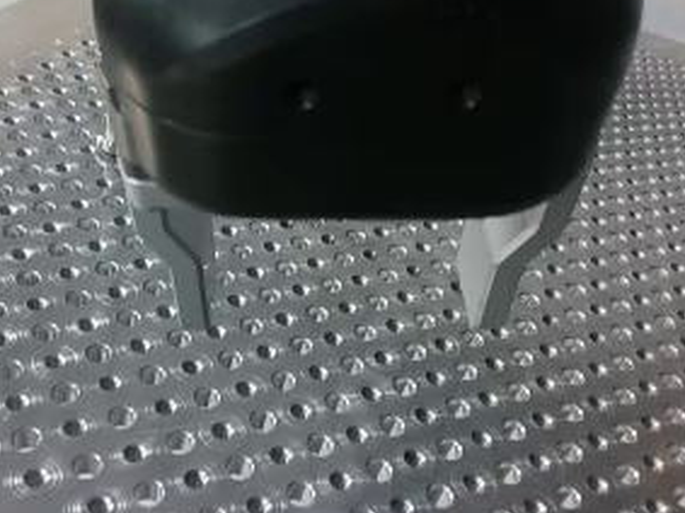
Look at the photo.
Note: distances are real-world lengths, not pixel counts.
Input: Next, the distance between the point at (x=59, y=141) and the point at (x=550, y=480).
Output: approximately 25 centimeters
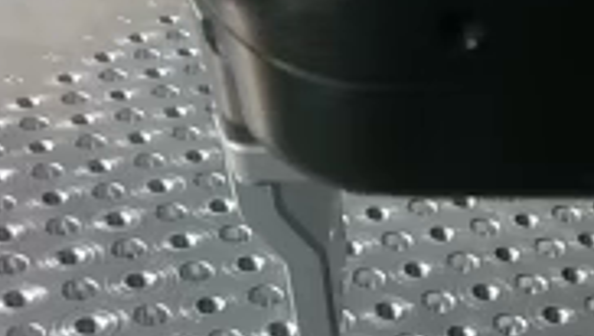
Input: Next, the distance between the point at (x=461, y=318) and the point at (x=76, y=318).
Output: approximately 9 centimeters
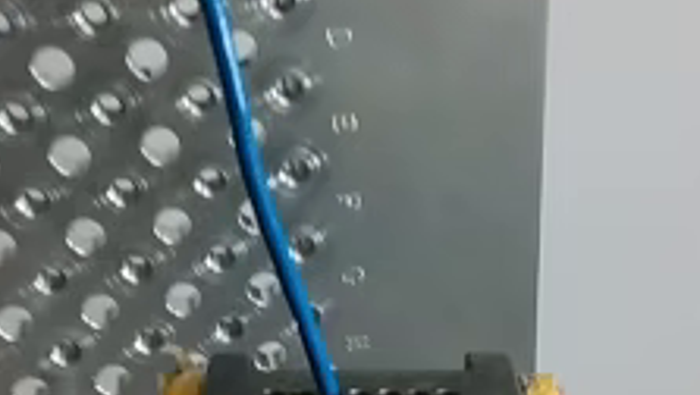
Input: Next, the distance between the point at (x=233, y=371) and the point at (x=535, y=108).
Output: approximately 13 centimeters
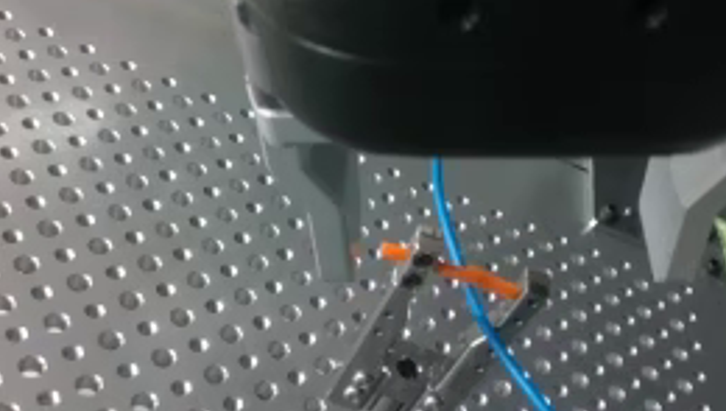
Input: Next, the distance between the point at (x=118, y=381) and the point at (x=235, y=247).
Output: approximately 8 centimeters
